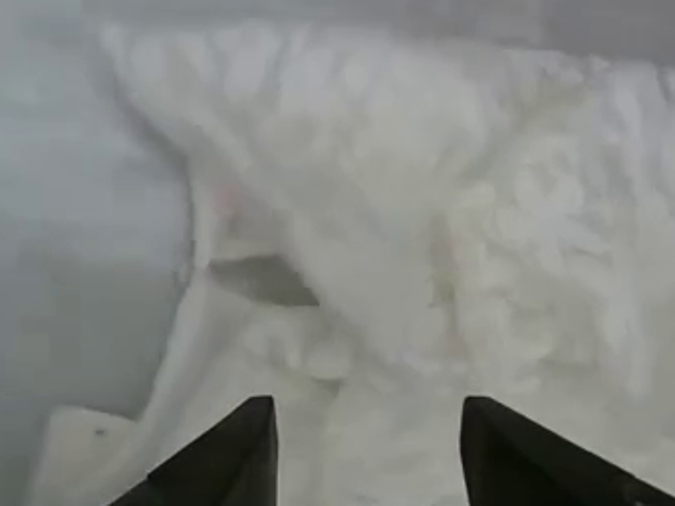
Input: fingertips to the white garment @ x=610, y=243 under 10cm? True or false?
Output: false
